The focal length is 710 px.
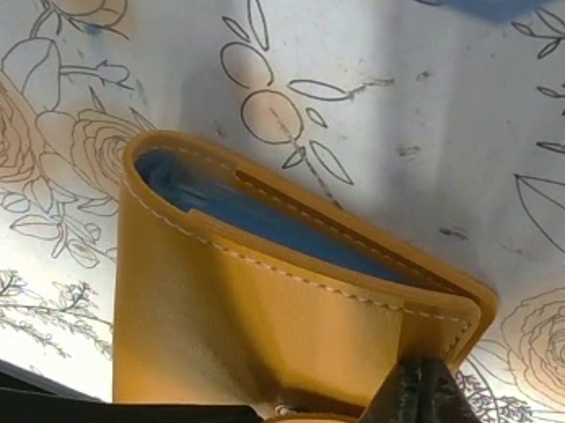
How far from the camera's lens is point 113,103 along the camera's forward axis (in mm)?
151

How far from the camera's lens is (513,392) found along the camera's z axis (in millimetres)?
148

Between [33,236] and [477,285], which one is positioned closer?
[477,285]

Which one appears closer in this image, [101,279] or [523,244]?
[523,244]

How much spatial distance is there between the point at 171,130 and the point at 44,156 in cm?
4.0

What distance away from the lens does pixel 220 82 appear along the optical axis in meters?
0.13

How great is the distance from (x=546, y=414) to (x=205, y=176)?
0.09 metres

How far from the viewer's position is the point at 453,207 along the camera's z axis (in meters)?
0.12

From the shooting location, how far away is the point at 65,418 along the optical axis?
12.2 centimetres

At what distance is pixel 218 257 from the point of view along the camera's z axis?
5.30 inches

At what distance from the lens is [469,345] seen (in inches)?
5.48

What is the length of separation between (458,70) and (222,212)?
0.05m

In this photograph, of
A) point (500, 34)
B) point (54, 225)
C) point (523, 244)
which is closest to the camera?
point (500, 34)

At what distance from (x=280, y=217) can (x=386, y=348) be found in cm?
3.3

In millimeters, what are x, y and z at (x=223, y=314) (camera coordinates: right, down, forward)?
(-11, 21, 145)

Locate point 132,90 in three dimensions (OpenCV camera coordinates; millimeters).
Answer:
(-27, -23, 146)

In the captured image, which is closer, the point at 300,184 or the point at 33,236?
the point at 300,184

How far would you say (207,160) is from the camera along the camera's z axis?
14.2 centimetres

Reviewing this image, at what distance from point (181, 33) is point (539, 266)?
0.247 feet

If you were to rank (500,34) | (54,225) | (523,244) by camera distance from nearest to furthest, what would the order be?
(500,34), (523,244), (54,225)

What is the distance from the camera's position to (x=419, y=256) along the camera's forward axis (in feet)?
0.44

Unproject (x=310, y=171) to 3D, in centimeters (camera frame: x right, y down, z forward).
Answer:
(0.6, -0.7, 13.6)

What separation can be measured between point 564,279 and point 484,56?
0.04 m
